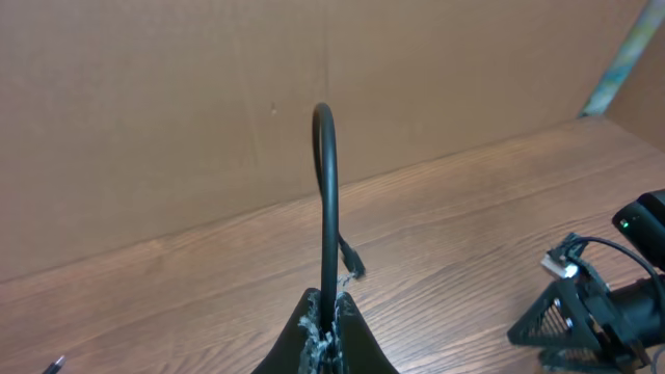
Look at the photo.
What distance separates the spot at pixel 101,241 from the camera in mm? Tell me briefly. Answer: Around 634 millimeters.
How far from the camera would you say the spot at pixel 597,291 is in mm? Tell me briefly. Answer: About 339 millimeters.
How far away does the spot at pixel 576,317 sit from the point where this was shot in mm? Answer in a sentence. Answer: It's about 321 millimeters away.
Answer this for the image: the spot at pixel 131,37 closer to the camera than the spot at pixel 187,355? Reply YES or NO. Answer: YES.
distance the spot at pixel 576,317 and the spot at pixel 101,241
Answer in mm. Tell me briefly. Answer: About 743 millimeters, straight-line.
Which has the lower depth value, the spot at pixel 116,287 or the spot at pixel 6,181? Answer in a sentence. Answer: The spot at pixel 6,181 is closer.
